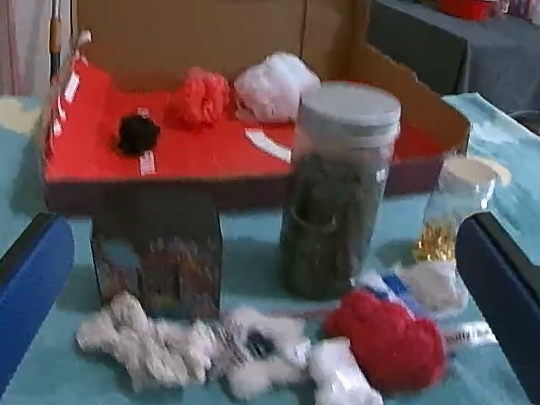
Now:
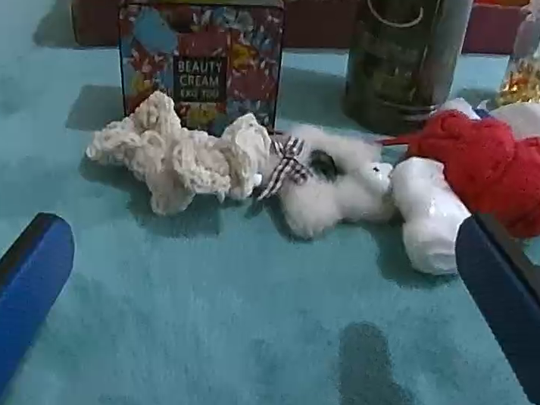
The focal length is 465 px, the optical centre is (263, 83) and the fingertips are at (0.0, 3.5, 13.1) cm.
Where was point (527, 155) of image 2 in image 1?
[415, 335]
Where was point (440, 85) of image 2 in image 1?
[358, 256]
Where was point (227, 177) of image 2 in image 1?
[186, 375]
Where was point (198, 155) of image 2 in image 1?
[165, 360]
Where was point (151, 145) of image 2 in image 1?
[127, 342]
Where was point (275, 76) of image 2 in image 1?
[217, 275]
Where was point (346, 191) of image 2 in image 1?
[275, 367]
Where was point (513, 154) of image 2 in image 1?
[403, 335]
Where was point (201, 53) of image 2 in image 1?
[158, 266]
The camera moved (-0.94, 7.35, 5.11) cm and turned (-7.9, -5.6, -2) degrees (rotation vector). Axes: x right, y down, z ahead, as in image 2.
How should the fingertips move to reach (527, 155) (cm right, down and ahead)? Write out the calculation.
In image 1: (415, 335)
Lens distortion: too large to triangulate
Depth ≈ 15.8 cm
Right of the camera ≈ 10.2 cm
Down from the camera ≈ 2.8 cm
From the fingertips = (right, down, depth) - fingertips = (10.2, 2.8, 15.8) - (0.0, 3.5, 13.1) = (10.2, -0.7, 2.7) cm
Between the fingers? no
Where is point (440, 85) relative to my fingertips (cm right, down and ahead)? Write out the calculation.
In image 1: (358, 256)
Lens distortion: too large to triangulate
Depth ≈ 21.9 cm
Right of the camera ≈ 8.8 cm
Down from the camera ≈ 0.1 cm
From the fingertips = (right, down, depth) - fingertips = (8.8, 0.1, 21.9) - (0.0, 3.5, 13.1) = (8.8, -3.4, 8.8) cm
Between the fingers? no
